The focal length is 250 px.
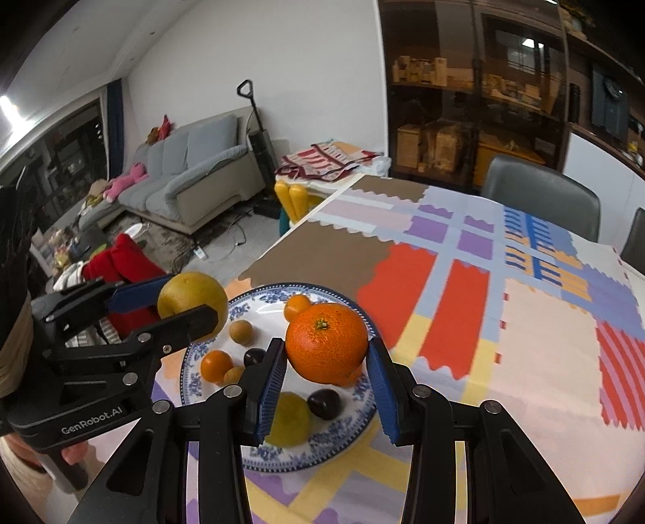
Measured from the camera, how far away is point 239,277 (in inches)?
13.70

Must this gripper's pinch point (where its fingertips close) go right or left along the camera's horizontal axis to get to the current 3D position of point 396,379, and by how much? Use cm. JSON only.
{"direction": "right", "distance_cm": 2.5}

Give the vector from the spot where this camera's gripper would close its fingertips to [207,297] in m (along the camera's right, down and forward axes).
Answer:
(-0.076, -0.024, 0.014)

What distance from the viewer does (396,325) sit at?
26.8cm

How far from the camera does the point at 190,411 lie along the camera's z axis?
69mm

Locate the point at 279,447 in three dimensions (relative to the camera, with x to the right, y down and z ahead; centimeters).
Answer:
(-4.0, 14.6, 17.5)

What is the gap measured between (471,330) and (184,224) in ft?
6.124

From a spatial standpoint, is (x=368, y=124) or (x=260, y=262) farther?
(x=368, y=124)

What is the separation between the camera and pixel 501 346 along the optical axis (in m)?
0.225

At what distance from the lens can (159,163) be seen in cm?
239.4

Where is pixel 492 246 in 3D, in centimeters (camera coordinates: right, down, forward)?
(27.9, -5.3, 34.8)

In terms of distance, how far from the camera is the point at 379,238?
0.389 metres

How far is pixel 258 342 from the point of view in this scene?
26.7 cm

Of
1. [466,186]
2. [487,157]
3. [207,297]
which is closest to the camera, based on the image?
[207,297]

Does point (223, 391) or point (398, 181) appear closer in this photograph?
point (223, 391)

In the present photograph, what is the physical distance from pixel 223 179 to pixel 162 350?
189.3 centimetres

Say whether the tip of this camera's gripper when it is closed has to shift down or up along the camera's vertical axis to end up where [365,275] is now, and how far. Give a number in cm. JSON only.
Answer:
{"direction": "up", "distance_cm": 3.9}

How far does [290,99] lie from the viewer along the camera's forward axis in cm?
144.9

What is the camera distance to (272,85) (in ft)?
4.644

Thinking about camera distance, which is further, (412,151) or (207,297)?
(412,151)

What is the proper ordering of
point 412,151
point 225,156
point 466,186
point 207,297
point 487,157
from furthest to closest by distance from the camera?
point 225,156 > point 412,151 > point 466,186 > point 487,157 > point 207,297

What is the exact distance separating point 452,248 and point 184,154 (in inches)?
107.17

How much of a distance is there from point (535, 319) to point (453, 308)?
0.128 metres

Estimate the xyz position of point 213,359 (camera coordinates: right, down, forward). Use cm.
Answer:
(-11.3, 8.2, 22.3)

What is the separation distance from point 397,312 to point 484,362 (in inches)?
4.69

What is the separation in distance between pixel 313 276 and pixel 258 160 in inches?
66.92

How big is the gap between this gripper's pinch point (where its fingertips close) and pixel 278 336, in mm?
155
